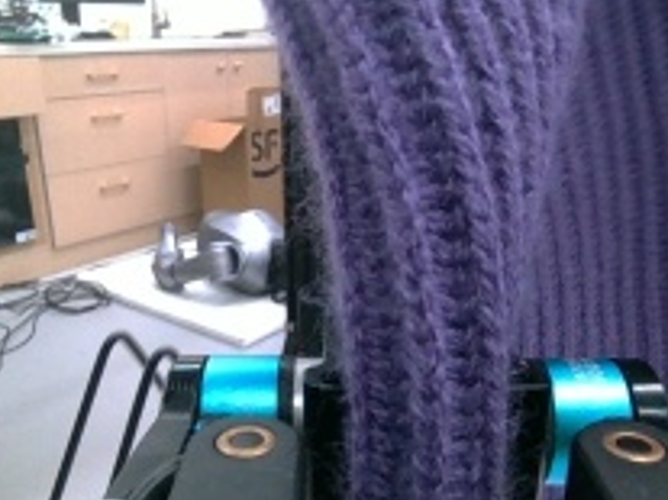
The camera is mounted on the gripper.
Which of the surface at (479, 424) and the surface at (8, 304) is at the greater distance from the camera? The surface at (8, 304) is farther.
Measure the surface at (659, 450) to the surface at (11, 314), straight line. Approximately 8.2 ft.
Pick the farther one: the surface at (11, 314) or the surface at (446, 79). That would be the surface at (11, 314).
